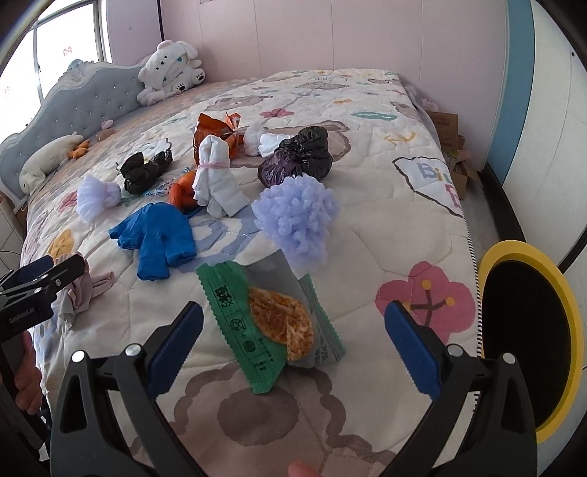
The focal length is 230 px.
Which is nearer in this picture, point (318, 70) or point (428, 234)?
point (428, 234)

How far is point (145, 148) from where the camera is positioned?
423 mm

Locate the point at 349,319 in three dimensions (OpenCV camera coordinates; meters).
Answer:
(0.036, 0.053, 0.138)

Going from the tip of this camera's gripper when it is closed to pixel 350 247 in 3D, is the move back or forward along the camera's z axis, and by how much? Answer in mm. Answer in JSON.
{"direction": "forward", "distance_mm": 48}

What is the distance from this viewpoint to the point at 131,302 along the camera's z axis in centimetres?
14.0

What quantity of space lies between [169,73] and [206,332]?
2.207 metres

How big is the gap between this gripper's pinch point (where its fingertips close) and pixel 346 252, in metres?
0.064

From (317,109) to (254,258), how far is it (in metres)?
0.473

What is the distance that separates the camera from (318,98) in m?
0.597

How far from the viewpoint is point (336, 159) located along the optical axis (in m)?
0.287

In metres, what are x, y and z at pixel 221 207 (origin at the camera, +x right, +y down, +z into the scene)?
(-0.074, -0.031, 0.218)

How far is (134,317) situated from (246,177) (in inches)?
7.96

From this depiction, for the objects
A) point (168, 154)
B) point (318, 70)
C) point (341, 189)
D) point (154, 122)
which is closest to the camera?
point (341, 189)

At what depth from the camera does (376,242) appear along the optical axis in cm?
18.1

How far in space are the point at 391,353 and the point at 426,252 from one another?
96mm

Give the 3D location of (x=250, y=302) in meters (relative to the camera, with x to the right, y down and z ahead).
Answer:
(-0.023, 0.034, 0.114)

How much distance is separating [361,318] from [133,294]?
0.176 m

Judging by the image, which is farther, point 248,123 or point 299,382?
point 248,123

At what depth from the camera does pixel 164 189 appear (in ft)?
0.837

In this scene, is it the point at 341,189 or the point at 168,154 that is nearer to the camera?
the point at 341,189

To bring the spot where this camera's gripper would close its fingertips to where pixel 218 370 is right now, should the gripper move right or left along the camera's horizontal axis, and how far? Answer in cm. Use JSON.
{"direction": "left", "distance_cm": 4.7}

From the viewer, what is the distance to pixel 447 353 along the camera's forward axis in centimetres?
6.0

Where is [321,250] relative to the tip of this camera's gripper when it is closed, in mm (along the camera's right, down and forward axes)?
(16, -29, 17)

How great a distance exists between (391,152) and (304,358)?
312 mm

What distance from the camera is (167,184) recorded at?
0.261 m

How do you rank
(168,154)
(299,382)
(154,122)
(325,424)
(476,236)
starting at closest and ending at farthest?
1. (325,424)
2. (299,382)
3. (168,154)
4. (154,122)
5. (476,236)

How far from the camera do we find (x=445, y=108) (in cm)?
107.5
